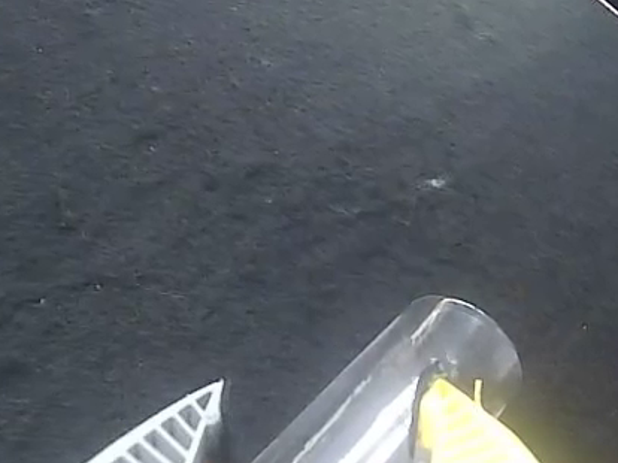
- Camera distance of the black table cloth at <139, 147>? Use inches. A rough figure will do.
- Roughly 9 in.
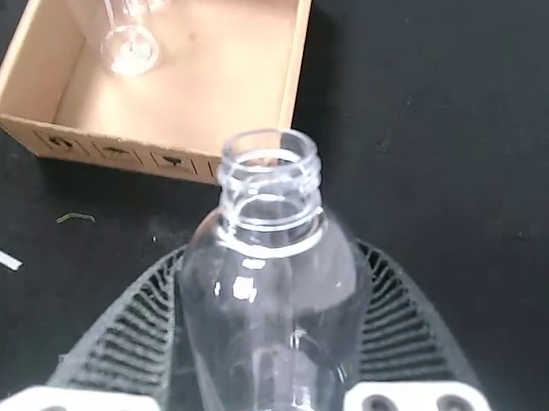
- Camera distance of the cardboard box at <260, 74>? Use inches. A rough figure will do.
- Roughly 12 in.
